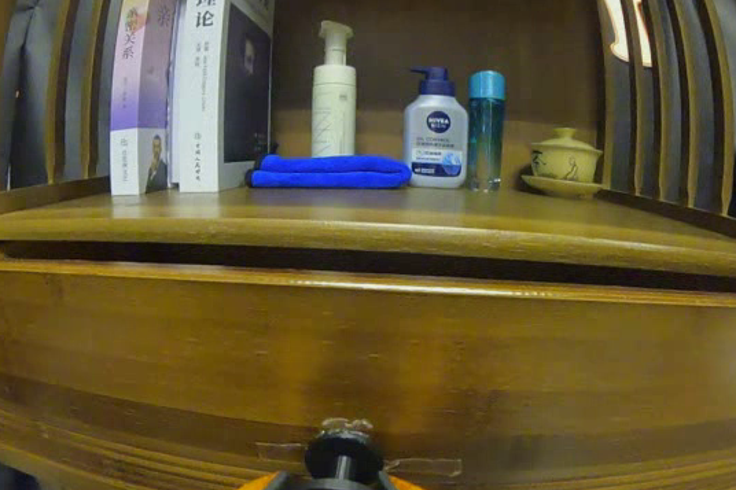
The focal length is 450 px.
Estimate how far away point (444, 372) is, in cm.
14.7
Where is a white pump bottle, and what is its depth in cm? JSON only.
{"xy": [337, 77], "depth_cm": 38.1}
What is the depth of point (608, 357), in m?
0.138
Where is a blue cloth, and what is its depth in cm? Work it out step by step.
Location: (342, 170)
Endpoints: (251, 171), (409, 171)
Apparent size = 409 - 251 = 158 px
Actual size ~ 13.3 cm
Distance from the camera = focal length * actual size / apparent size = 450 * 13.3 / 158 = 37.9 cm
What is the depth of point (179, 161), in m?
0.326
